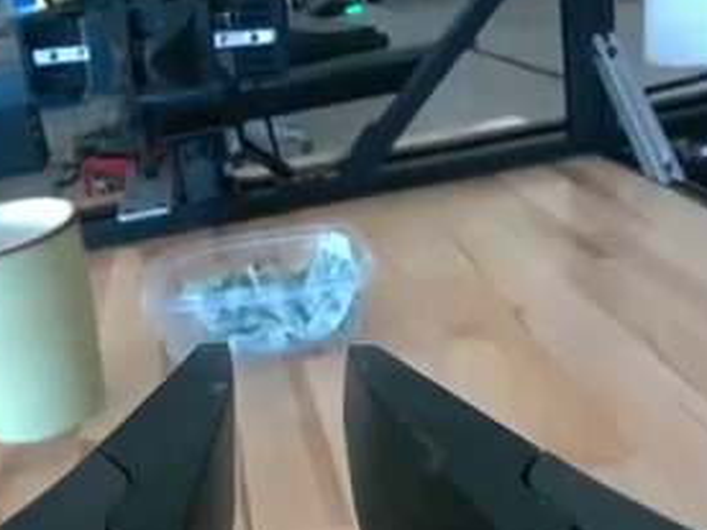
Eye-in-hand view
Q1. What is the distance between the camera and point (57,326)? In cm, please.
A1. 39.5

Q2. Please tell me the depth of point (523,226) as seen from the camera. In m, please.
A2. 0.576

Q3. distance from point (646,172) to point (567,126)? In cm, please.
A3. 8.7

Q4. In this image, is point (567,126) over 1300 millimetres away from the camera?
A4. no

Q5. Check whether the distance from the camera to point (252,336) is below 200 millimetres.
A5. no

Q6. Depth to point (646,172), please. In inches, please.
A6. 25.7

